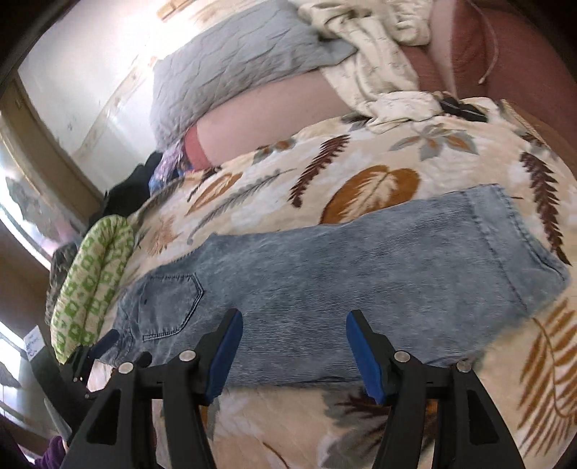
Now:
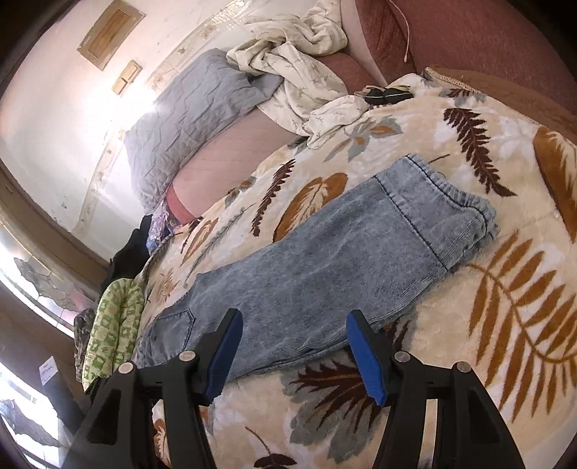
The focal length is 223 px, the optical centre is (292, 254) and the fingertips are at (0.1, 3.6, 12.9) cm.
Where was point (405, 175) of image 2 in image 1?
[492, 205]
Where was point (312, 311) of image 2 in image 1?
[381, 326]
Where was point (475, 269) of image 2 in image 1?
[535, 323]
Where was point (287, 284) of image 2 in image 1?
[350, 284]
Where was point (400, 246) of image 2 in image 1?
[490, 283]
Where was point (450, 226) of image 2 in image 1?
[538, 281]
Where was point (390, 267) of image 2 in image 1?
[479, 303]
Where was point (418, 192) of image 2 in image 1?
[501, 227]
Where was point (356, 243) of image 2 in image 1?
[443, 262]
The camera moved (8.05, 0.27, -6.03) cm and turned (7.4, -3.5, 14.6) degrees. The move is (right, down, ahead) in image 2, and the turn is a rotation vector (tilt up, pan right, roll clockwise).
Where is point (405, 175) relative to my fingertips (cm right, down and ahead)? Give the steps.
In image 1: (492, 205)
Lens distortion: too large to triangulate
Depth by eye: about 22.0 cm
Right of the camera: about 13.0 cm
Down from the camera: about -9.0 cm
Offset = (right, down, depth) - fingertips = (13.0, -9.0, 22.0) - (0.1, 3.6, 12.9) = (12.9, -12.6, 9.1) cm
If I closed now, would that point be between the fingertips? no
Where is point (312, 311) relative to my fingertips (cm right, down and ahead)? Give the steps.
In image 1: (381, 326)
Lens distortion: too large to triangulate
Depth by eye: about 21.9 cm
Right of the camera = (x - centre x) * depth / focal length = (312 - 292) * 21.9 / 223 = 2.0 cm
Down from the camera = (y - centre y) * depth / focal length = (311 - 254) * 21.9 / 223 = 5.6 cm
Offset = (right, down, depth) - fingertips = (2.0, 5.6, 21.9) - (0.1, 3.6, 12.9) = (1.9, 2.0, 9.0) cm
If I closed now, would that point be between the fingertips? no
